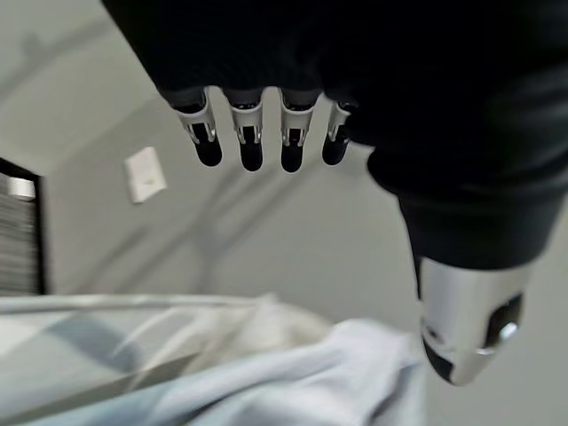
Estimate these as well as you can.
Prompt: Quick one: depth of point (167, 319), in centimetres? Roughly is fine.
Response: Around 18 cm

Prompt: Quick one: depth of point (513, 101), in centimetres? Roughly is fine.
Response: Around 5 cm

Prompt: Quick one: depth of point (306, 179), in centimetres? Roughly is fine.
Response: Around 62 cm

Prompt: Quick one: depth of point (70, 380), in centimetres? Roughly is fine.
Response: Around 15 cm

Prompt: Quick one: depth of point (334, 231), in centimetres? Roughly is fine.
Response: Around 57 cm

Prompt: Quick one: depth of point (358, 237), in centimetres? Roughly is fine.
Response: Around 55 cm

